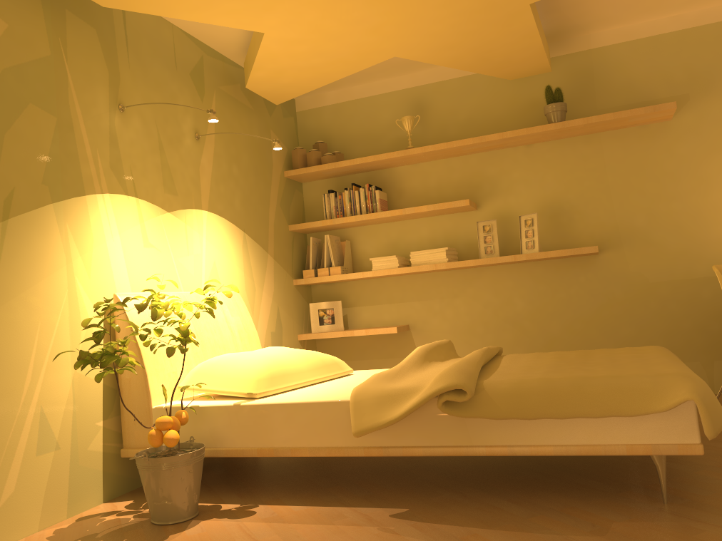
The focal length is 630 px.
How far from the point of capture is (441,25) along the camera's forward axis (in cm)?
329

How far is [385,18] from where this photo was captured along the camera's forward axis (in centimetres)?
316

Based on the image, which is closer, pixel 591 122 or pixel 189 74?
pixel 189 74

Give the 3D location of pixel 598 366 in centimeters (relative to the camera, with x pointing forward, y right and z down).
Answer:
(239, 90, 36)

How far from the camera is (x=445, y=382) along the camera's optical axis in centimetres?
216

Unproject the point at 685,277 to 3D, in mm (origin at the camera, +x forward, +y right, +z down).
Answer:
(3972, 2040, 45)

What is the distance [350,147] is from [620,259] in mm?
2075

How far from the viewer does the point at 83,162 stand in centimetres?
279

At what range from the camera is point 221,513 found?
7.86 feet

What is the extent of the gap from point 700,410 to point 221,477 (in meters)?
2.04

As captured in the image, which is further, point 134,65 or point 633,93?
point 633,93

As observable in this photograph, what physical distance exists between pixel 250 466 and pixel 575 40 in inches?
133

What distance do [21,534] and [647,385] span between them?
2252mm

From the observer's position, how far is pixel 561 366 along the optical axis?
8.29 feet

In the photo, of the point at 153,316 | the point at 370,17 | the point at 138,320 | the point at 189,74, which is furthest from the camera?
the point at 189,74

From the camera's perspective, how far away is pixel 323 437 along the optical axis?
2.43 meters

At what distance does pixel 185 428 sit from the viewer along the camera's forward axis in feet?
8.71

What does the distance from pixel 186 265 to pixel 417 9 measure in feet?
5.81

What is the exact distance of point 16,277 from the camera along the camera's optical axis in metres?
2.40

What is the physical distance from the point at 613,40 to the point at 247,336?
3028mm

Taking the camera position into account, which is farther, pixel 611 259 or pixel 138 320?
pixel 611 259

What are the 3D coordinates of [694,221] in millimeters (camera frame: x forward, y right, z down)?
(3961, 2088, -308)

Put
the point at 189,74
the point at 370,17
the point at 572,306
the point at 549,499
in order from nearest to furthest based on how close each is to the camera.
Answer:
1. the point at 549,499
2. the point at 370,17
3. the point at 189,74
4. the point at 572,306
